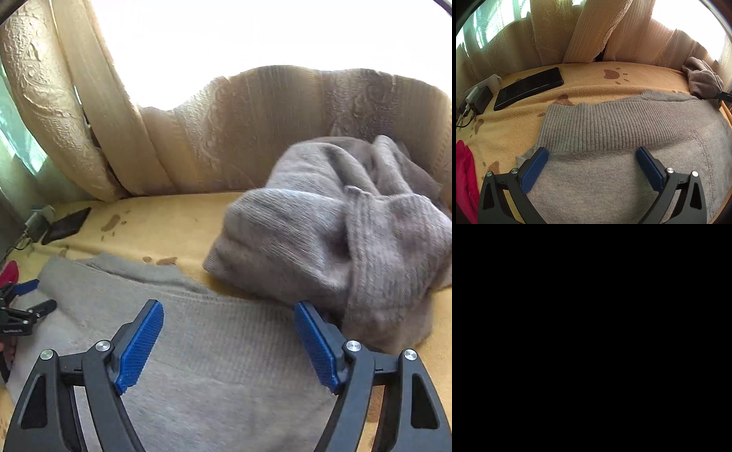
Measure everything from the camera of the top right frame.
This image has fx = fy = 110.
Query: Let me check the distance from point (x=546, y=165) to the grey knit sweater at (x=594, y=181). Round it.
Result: About 5 cm.
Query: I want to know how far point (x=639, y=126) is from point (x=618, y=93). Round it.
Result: About 7 cm.
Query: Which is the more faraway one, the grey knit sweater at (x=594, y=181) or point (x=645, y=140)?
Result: Point (x=645, y=140).
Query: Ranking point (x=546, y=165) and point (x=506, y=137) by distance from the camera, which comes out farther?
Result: Point (x=506, y=137).
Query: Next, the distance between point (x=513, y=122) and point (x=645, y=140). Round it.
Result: About 19 cm.
